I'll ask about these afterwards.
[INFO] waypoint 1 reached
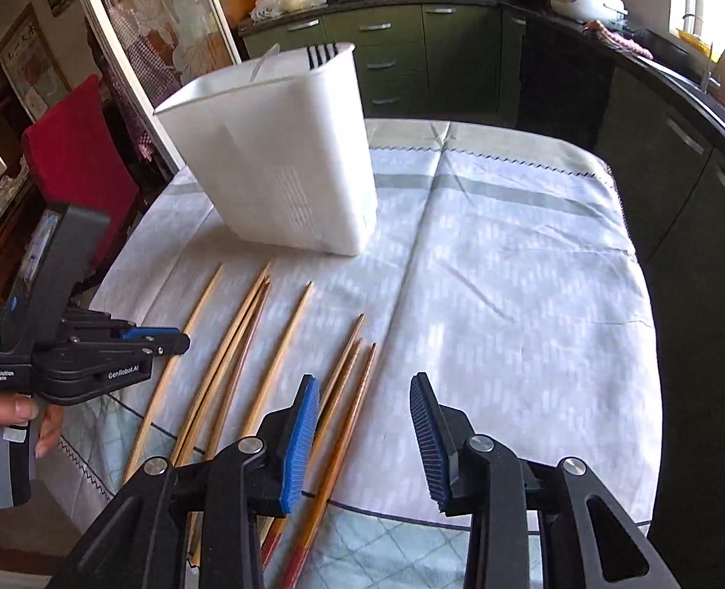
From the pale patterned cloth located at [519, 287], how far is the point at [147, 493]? 0.247 meters
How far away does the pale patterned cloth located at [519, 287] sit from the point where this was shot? 0.223 meters
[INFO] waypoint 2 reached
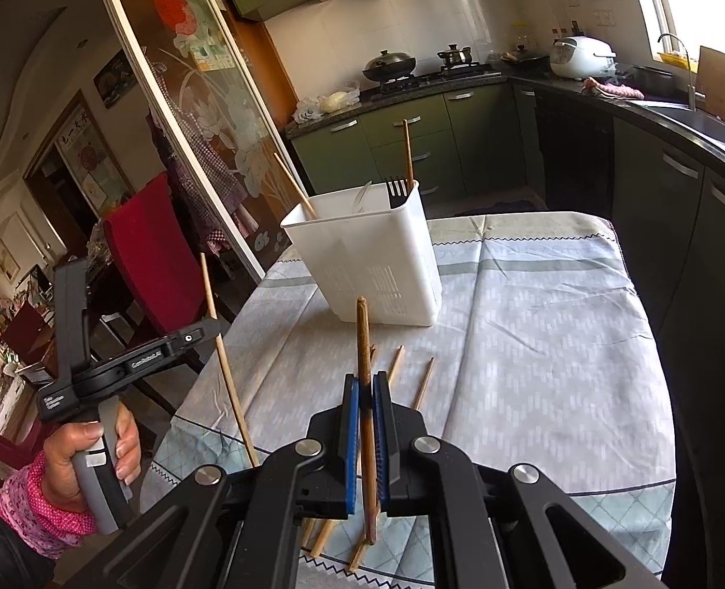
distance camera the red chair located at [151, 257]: 0.961 meters
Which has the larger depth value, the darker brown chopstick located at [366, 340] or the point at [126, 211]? The point at [126, 211]
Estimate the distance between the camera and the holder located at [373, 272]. 0.327 meters
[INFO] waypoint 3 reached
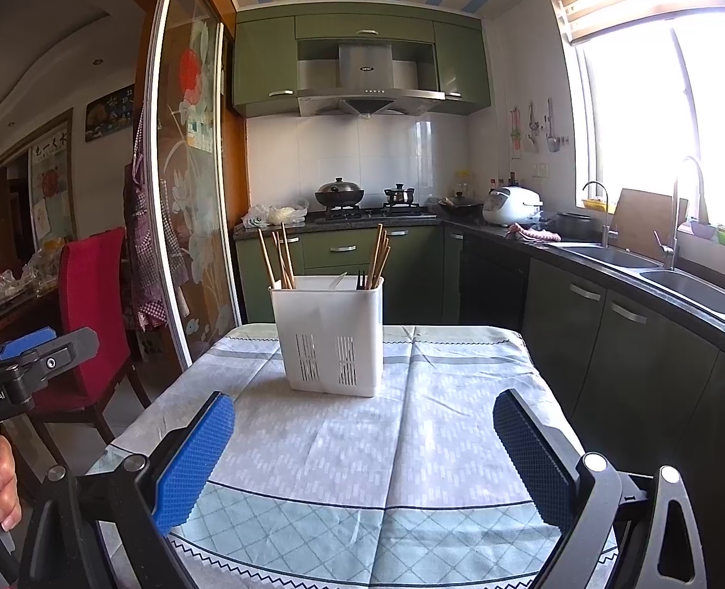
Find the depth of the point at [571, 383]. 0.864 meters
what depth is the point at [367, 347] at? 0.398 meters
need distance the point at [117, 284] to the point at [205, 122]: 0.894 meters
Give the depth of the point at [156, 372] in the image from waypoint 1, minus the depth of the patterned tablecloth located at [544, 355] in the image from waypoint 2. -0.046 meters
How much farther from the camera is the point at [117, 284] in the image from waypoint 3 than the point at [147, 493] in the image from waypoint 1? 0.990 meters
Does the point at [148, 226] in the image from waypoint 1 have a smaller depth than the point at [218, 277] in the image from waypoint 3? Yep
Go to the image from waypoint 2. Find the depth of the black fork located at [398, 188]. 0.308 meters
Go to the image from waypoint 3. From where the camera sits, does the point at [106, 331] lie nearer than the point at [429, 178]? Yep
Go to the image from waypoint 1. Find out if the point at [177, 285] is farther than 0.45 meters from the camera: Nope
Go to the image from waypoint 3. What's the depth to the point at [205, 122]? 1.302 meters
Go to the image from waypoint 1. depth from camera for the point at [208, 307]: 0.261 meters
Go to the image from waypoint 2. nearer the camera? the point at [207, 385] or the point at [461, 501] The point at [461, 501]
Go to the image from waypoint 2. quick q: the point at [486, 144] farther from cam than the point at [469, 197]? Nope
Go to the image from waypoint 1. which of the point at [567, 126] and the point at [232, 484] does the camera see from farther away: The point at [567, 126]
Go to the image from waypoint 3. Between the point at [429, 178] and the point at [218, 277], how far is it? 1.703 meters
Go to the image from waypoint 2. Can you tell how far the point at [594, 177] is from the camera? 0.896 meters
